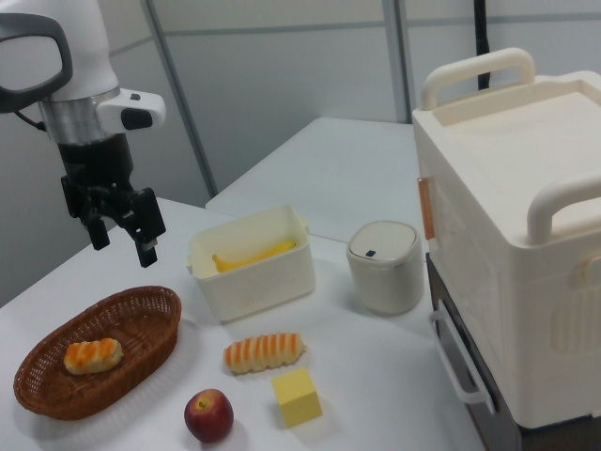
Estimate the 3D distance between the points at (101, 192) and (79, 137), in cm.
8.6
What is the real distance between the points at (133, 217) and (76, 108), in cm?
14.7
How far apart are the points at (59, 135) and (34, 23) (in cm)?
12.5
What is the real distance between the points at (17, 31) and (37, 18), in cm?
3.2
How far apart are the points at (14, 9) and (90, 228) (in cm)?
29.3
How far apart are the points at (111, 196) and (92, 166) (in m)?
0.048
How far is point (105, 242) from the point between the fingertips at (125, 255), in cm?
4.4
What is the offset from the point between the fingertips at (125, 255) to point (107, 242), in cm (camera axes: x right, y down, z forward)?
-3.2, -1.5, 2.6
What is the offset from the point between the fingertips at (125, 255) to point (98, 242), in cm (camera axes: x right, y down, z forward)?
-4.0, -1.5, 1.4
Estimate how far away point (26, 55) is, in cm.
52.3
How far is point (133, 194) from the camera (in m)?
0.658
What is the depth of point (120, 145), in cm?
65.2
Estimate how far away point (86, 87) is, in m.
0.596
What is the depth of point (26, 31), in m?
0.521
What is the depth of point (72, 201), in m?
0.727
